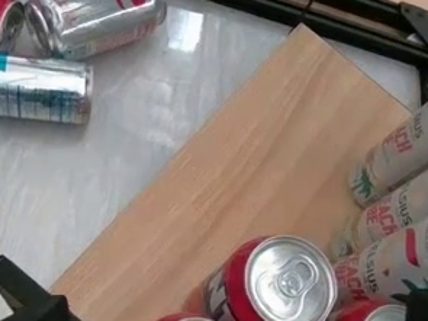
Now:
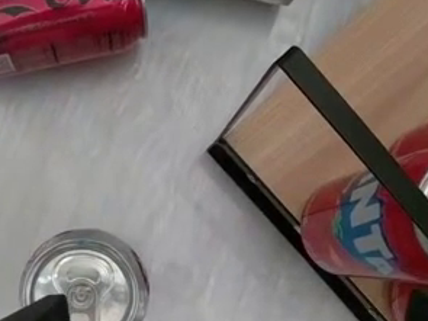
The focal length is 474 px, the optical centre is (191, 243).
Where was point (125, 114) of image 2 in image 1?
out of view
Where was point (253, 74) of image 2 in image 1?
[63, 246]
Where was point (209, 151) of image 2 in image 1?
out of view
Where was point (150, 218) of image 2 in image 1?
out of view
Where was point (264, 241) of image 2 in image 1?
out of view
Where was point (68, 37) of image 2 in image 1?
out of view
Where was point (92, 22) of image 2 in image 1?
out of view
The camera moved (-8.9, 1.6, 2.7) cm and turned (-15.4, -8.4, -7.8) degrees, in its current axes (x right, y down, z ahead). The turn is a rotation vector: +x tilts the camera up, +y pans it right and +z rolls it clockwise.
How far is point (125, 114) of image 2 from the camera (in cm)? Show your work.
Match in image 1: out of view, so can't triangulate
Depth by eye ~ 35.0 cm
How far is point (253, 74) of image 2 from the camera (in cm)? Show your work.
Match in image 1: (63, 246)
Lens distortion: small
Corrected for the turn = (63, 246) rotated by (15.4, 8.4, 7.8) degrees = (141, 104)
Disparity in x = 141 - 253 = -112 px
Pixels from centre = 141 - 191 = -50 px
Depth = (focal length * move right - pixels from centre * move ahead) / disparity = (474 * (-8.9) - (-50) * 2.7) / (-112) = (-4218.6 - (-135)) / (-112) = -4083.6 / (-112) = 36.5 cm
